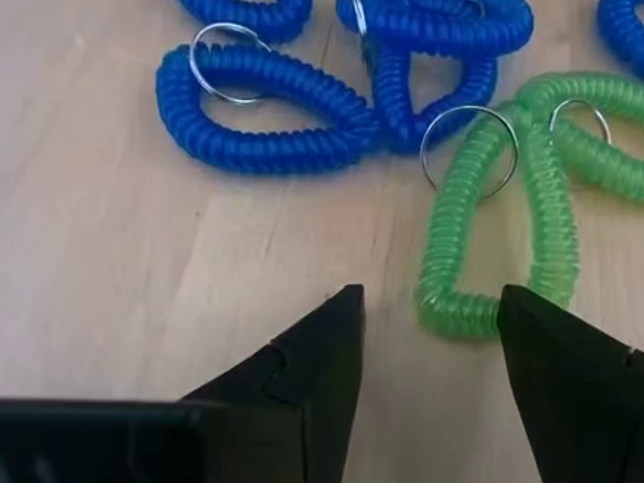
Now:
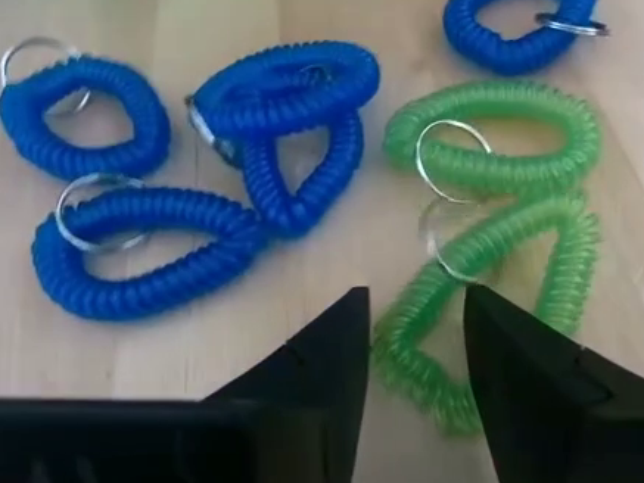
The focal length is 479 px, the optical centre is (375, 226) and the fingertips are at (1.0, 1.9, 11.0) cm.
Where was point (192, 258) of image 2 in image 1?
[308, 135]
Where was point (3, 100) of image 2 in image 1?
out of view
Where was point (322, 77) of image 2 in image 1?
[475, 12]
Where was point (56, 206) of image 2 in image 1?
[192, 40]
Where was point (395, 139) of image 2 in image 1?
[526, 99]
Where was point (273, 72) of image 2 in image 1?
out of view
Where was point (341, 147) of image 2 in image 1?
[473, 85]
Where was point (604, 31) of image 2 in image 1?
out of view
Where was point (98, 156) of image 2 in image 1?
[239, 8]
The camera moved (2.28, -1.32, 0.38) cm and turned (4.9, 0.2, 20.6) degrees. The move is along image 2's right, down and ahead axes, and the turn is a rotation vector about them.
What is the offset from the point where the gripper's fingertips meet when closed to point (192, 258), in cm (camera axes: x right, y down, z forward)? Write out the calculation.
Match in image 1: (308, 135)
Lens distortion: small
With the camera's turn undone = (308, 135) rotated by (-4.9, -0.2, -20.6) degrees = (287, 205)
Parallax in x = 287 - 192 = 95 px
Pixels from centre = 287 - 375 = -88 px
Depth = (focal length × move right - pixels from centre × move ahead) / parallax = (479 × 2.28 - (-88) × 0.38) / 95 = (1092.12 - (-33.44)) / 95 = 1125.56 / 95 = 11.8 cm
Right of the camera = (x - centre x) × depth / focal length = (192 - 375) × 11.8 / 479 = -4.5 cm
Down from the camera = (y - centre y) × depth / focal length = (258 - 226) × 11.8 / 479 = 0.8 cm
From the fingertips = (right, down, depth) - fingertips = (-4.5, 0.8, 11.8) - (1.0, 1.9, 11.0) = (-5.5, -1.1, 0.8) cm
Is that point where the fingertips would close? no
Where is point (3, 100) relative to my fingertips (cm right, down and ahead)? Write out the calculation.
Match in image 1: out of view, so can't triangulate
Depth ≈ 14.4 cm
Right of the camera ≈ -11.3 cm
Down from the camera ≈ -3.9 cm
From the fingertips = (right, down, depth) - fingertips = (-11.3, -3.9, 14.4) - (1.0, 1.9, 11.0) = (-12.3, -5.8, 3.4) cm
Is that point where the fingertips would close? no
